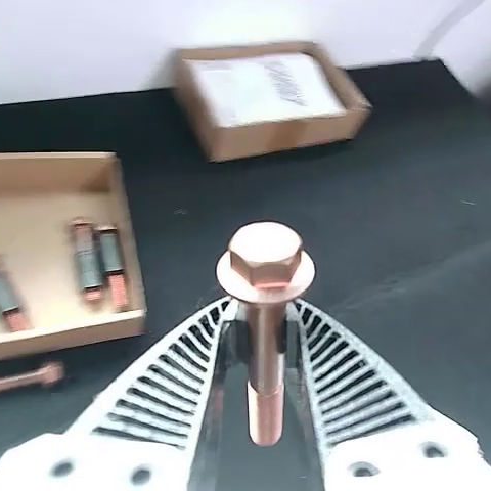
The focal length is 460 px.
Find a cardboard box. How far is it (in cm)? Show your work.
Location: (127, 246)
Opposite edges: (63, 153), (66, 348)
Span in the image = √((66 - 63)² + (348 - 153)²) = 195 px
True span ≈ 15.5 cm
Depth = focal length × true span / span in the image = 460 × 15.5 / 195 = 36.6 cm
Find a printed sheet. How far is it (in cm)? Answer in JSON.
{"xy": [262, 87], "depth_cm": 51.8}
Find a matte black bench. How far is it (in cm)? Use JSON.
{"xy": [445, 226], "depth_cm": 55.8}
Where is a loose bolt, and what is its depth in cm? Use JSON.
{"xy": [23, 377], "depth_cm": 32.4}
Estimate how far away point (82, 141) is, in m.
0.442
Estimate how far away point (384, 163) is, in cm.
58.0
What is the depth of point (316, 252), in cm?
47.4
